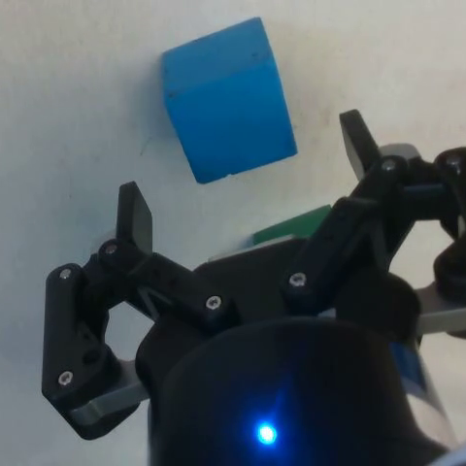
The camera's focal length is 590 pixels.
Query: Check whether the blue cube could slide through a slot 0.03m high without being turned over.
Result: no
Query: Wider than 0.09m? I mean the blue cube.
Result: no
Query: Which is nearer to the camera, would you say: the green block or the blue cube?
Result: the blue cube
